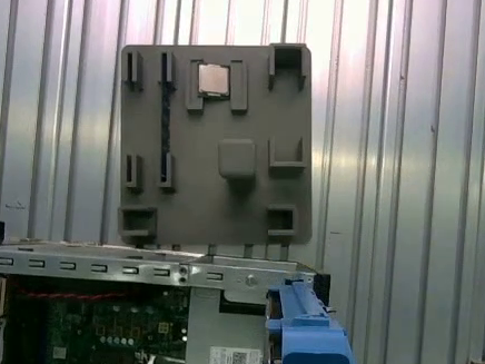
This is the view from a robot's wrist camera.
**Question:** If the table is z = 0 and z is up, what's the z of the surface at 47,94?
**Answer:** approximately 0.0 inches

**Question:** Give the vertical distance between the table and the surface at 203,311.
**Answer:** approximately 6.3 inches

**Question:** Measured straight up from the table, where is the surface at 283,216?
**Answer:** approximately 1.0 inches

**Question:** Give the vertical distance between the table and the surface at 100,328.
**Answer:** approximately 0.9 inches

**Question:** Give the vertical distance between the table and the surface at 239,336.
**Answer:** approximately 6.3 inches

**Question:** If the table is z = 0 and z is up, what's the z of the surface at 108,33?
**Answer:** approximately 0.0 inches

